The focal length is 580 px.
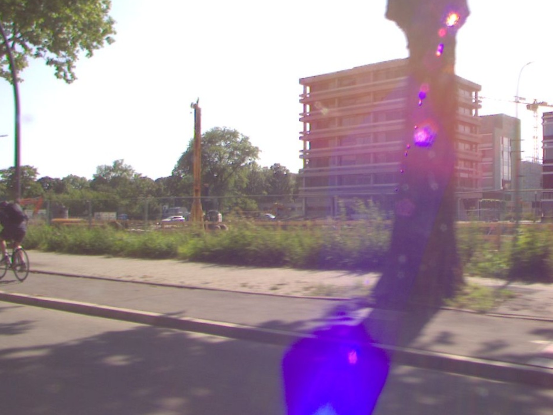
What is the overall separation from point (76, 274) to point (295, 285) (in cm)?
571

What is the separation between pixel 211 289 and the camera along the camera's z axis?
11125 mm

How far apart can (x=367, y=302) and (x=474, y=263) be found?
4148 millimetres

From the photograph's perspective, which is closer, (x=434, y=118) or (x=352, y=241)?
(x=434, y=118)

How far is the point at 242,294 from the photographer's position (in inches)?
414

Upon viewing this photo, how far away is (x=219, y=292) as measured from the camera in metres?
10.7

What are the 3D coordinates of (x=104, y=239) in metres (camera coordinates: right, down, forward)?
(-5.63, 1.02, 20.78)

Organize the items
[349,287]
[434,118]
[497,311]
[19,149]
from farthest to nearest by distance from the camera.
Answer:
[19,149], [349,287], [434,118], [497,311]

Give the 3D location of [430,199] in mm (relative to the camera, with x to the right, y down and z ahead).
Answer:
(2342, -110, 8525)

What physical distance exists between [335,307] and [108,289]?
507 cm

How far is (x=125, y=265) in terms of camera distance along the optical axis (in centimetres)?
1632

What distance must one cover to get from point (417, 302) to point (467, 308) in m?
0.77

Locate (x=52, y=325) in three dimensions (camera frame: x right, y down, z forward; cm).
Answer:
(-310, 160, 892)

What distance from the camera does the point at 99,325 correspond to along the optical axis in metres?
8.85

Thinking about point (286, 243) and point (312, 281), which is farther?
point (286, 243)

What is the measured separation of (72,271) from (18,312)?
16.0 ft

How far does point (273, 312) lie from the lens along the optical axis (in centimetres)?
859

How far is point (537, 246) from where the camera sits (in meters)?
11.1

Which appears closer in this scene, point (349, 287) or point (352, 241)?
point (349, 287)

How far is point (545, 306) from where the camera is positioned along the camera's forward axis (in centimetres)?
770

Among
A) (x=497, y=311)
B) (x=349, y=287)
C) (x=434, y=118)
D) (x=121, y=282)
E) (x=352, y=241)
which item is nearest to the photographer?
(x=497, y=311)

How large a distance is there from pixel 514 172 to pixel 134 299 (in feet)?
25.9

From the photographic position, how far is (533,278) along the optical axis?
1059 cm
